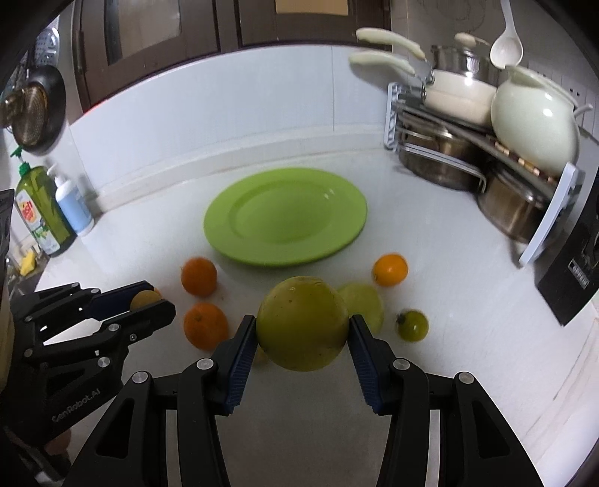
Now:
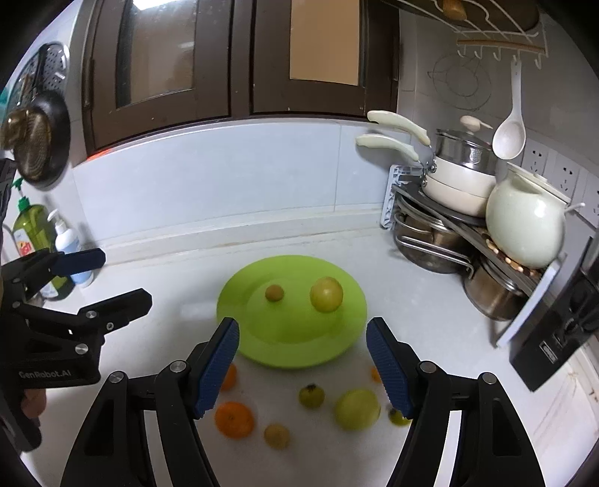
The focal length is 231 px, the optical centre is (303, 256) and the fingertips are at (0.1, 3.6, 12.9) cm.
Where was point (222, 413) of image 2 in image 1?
[189, 314]
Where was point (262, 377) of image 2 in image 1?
[248, 280]
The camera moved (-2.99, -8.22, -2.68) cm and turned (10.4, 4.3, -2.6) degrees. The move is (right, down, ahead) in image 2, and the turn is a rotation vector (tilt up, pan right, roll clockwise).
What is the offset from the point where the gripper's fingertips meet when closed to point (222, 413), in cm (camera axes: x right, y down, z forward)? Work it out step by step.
Same point in image 1: (189, 314)
Lens distortion: too large to triangulate
Estimated depth: about 18.5 cm
Right of the camera: about -8.2 cm
Down from the camera: about 15.9 cm
From the fingertips = (right, down, depth) - fingertips = (-8.2, 15.9, 18.5) - (0.1, 3.6, 12.9) = (-8.3, 12.3, 5.6) cm
Between the fingers? no
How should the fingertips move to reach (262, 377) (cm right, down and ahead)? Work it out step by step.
Same point in image 1: (248, 280)
Lens distortion: too large to triangulate
Estimated depth: about 25.6 cm
Right of the camera: about -5.1 cm
Down from the camera: about 15.0 cm
From the fingertips = (right, down, depth) - fingertips = (-5.1, 15.0, 25.6) - (0.1, 3.6, 12.9) = (-5.2, 11.4, 12.7) cm
Between the fingers? no
